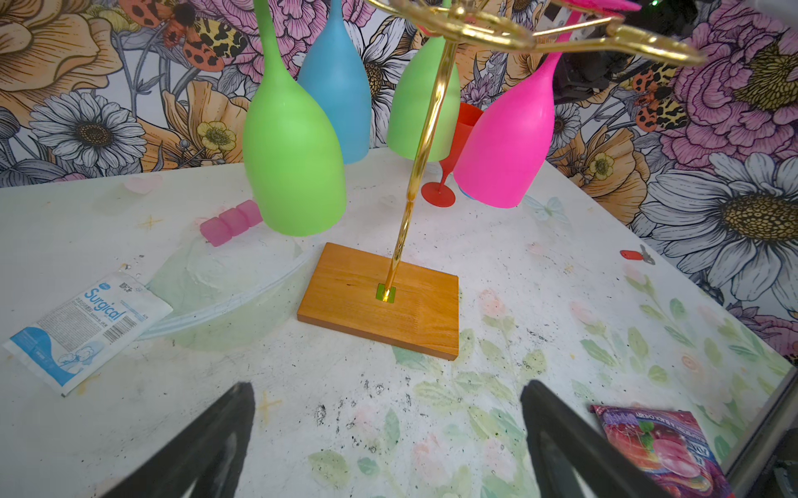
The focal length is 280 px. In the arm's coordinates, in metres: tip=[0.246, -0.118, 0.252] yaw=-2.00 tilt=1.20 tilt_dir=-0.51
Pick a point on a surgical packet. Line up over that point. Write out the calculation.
Surgical packet: pixel (86, 318)
Where the gripper would land: (345, 469)
Gap right in the picture: about -0.311 m
Gap up in the picture: about 0.127 m
Picture right, in the arm's axes = (cos(yaw), sin(yaw)) = (cos(-2.00), sin(-2.00)) = (-0.416, -0.909)
Picture up, in the arm's axes = (-sin(yaw), cos(yaw)) = (0.909, -0.416)
Move = gap right * picture right + gap up * picture up = -0.311 * (-0.416, -0.909) + 0.127 * (0.909, -0.416) = (0.245, 0.230) m
New position = tip + move = (0.246, -0.118) + (0.245, 0.230) = (0.491, 0.112) m
Distance to move = sqrt(0.245^2 + 0.230^2) = 0.336 m
Lined up already (within 0.02 m)? 0.336 >= 0.02, so no
